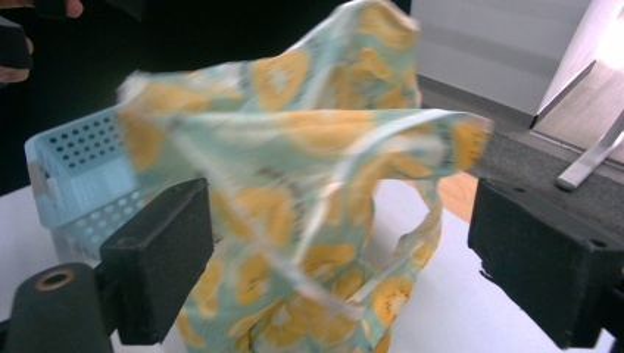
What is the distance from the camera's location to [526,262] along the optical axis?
0.075 m

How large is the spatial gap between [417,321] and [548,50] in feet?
4.924

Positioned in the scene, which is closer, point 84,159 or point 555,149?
point 84,159

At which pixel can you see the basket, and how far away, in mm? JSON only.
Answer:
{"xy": [81, 177], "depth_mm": 494}

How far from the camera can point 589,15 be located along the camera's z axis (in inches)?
48.29

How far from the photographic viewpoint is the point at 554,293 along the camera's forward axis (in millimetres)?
68

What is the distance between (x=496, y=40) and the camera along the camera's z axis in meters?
1.454

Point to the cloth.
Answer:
(293, 169)

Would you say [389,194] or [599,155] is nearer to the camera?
[389,194]

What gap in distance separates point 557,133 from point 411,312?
5.267ft

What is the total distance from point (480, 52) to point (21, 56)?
1.766 meters

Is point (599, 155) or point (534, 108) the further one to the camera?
point (534, 108)

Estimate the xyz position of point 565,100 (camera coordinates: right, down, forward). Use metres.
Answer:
(1.334, -0.395, 1.665)

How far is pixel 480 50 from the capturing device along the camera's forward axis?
1.533 metres

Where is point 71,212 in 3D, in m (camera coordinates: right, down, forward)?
(-0.306, 0.047, 0.404)

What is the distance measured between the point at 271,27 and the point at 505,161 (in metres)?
1.126

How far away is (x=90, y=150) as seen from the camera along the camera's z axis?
1.622 ft

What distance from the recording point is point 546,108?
152.7 cm

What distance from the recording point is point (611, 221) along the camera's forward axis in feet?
3.722
